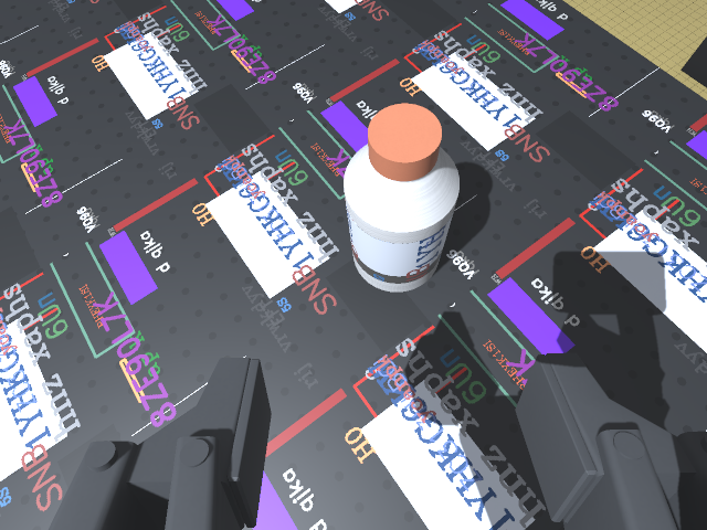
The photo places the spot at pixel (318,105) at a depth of 338 millimetres.
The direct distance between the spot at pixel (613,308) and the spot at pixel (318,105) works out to 243 millimetres.
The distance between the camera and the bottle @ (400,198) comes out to 193 millimetres.
